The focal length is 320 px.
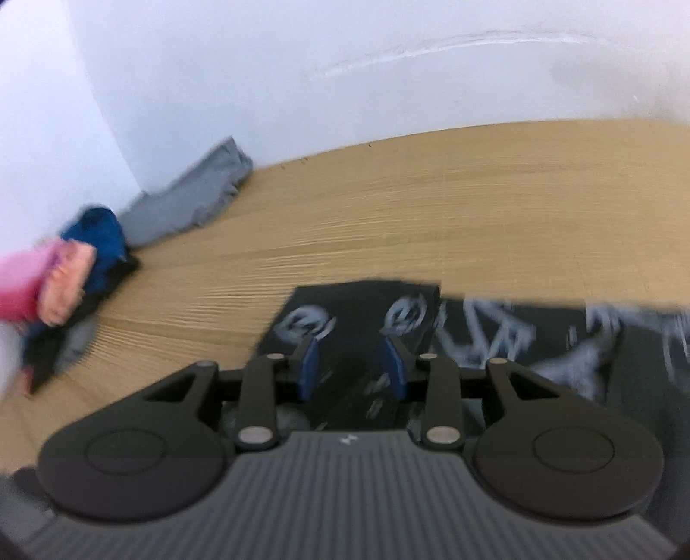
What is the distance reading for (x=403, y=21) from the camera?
1.175 feet

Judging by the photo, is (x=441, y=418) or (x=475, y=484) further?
(x=441, y=418)

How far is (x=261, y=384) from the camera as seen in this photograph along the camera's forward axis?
0.083 meters

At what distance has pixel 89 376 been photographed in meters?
0.340

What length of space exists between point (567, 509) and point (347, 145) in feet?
1.955

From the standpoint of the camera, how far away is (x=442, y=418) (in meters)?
0.067

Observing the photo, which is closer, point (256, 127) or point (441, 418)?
point (441, 418)

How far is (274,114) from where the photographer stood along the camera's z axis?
1.752ft

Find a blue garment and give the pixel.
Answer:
[101,241]

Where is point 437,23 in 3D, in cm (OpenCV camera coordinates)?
(13.1, -40.3, 34.7)

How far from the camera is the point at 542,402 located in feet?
0.213

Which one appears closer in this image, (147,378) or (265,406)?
(265,406)

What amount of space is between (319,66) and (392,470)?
57.7cm

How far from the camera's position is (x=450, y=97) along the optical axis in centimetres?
42.8

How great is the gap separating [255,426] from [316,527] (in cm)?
3.1

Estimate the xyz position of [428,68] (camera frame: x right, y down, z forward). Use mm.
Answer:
(120, -348, 406)

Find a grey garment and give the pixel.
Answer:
(194,198)

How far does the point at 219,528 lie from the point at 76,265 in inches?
25.68

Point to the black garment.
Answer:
(495, 336)

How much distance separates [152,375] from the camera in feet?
0.984
